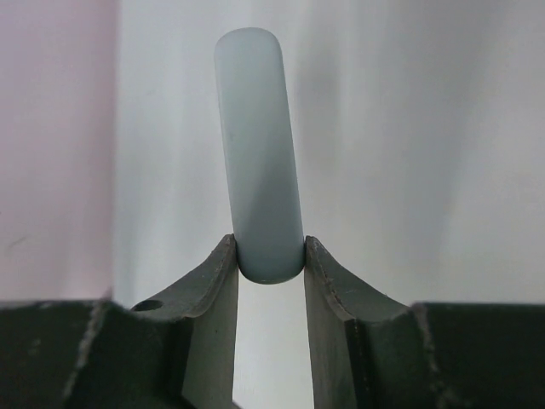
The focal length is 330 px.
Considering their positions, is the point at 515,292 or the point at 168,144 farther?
the point at 168,144

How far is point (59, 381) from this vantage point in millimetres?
31

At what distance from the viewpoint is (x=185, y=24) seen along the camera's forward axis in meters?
0.37

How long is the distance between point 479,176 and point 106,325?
0.654ft

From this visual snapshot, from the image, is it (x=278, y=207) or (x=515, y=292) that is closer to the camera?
(x=278, y=207)

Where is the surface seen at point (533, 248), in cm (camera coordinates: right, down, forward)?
(13.2, 2.1, 16.9)

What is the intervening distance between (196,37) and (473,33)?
0.27 m

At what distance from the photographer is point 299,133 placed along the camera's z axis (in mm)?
268

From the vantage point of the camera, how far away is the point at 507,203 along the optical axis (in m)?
0.18

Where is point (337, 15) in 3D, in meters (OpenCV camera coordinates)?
(0.044, -0.138, 0.239)

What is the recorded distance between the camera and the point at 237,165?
0.14 m

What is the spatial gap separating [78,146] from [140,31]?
19.6 cm

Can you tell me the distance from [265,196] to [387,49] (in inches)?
5.81

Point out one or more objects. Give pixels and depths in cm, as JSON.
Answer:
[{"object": "bar", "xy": [260, 145], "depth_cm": 13.8}]

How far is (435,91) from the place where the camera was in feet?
0.65

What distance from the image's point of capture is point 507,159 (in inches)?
6.88

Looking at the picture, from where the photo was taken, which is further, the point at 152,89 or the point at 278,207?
the point at 152,89

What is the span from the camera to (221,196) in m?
0.34
